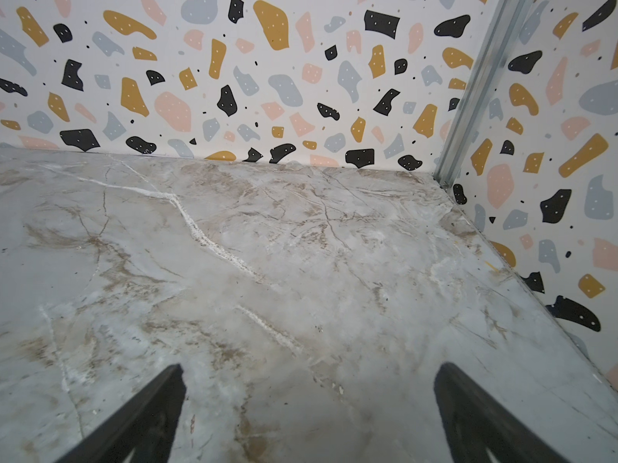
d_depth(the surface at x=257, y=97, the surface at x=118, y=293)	197mm
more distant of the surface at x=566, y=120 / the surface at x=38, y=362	the surface at x=566, y=120
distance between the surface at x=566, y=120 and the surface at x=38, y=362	547mm
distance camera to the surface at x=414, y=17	375mm
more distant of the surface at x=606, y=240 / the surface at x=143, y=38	the surface at x=143, y=38
